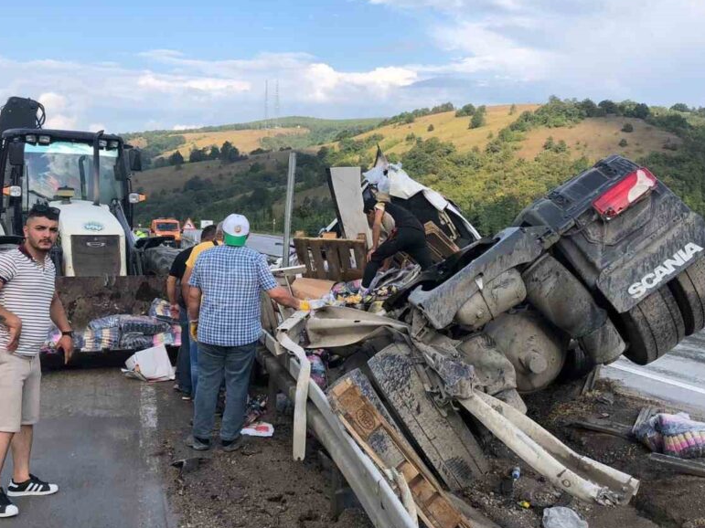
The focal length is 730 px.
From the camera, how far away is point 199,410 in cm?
538

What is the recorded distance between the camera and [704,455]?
189 inches

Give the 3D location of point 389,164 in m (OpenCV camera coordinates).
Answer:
(0.44, -1.16, 8.59)

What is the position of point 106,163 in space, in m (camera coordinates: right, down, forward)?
(-3.57, -1.47, 10.71)

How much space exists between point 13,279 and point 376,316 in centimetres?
222

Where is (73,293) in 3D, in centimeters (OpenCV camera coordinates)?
(-302, 32, 798)

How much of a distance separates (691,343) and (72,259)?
27.5 feet

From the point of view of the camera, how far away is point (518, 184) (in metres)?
49.2

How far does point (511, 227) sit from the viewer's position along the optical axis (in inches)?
189

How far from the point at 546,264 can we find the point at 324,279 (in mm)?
3435

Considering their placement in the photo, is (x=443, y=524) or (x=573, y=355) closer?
(x=443, y=524)

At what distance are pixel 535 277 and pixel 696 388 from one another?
399 centimetres

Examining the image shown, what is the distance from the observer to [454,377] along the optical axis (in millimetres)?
4089

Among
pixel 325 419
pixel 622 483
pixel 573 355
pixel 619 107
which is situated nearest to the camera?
pixel 622 483

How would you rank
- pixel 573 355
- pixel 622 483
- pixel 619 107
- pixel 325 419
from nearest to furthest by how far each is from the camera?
pixel 622 483 < pixel 325 419 < pixel 573 355 < pixel 619 107

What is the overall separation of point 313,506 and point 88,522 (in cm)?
132

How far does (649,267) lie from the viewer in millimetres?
4445

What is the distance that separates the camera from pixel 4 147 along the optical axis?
10208 mm

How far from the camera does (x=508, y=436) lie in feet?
12.4

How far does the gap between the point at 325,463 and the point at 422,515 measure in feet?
4.44

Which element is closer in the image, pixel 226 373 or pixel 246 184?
pixel 226 373

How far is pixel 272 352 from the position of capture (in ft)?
18.3

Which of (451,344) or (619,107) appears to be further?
(619,107)
